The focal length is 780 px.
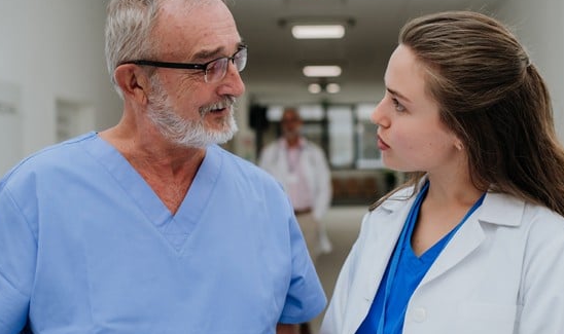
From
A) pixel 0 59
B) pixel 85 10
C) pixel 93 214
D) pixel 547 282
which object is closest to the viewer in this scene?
pixel 547 282

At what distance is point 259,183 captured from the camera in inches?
59.3

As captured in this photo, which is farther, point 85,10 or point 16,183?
point 85,10

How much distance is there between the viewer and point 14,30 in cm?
492

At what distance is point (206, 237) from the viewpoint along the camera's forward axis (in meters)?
1.36

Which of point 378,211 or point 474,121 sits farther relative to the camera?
point 378,211

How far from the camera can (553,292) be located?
3.61 ft

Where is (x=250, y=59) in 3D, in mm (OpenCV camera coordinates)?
(-481, -1694, 12559)

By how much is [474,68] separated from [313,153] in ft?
18.6

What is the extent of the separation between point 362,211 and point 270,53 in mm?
7891

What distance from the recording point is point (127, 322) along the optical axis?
1265mm

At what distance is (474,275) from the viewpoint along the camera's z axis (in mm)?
1194

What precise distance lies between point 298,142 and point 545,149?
5659 mm

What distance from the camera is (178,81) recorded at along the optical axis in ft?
4.51

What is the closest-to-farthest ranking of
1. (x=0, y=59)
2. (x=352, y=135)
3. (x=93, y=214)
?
1. (x=93, y=214)
2. (x=0, y=59)
3. (x=352, y=135)

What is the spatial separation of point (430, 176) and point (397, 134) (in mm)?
133

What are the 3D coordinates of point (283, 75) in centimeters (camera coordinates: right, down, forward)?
(4, -174, 1516)

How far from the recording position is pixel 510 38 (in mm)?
1249

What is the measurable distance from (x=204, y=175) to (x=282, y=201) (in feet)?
0.54

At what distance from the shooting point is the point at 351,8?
26.6 ft

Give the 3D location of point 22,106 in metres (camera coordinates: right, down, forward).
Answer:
(-1.58, -0.37, 5.00)

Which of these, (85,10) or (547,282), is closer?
(547,282)

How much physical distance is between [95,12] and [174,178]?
5.53 m
